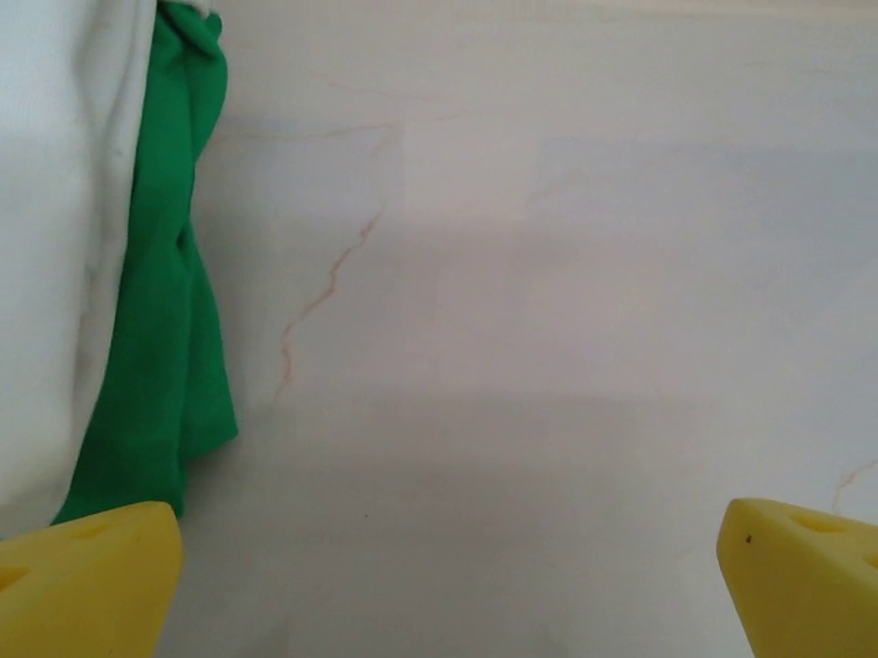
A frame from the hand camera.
Prompt: Looking at this frame, how far are the fingertips from the limp green cloth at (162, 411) (inches)?
Response: 3.5 inches.

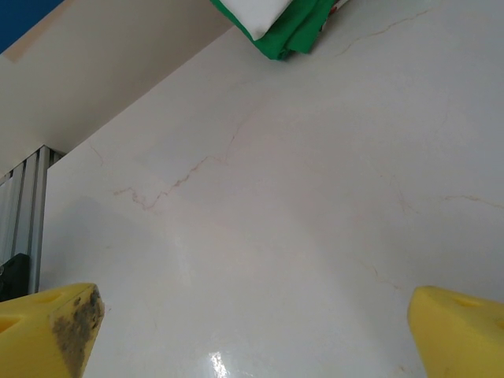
Prompt: Looking at this frame, how far are the fingertips from the limp green cloth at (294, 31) (inches)?
Response: 11.2 inches.

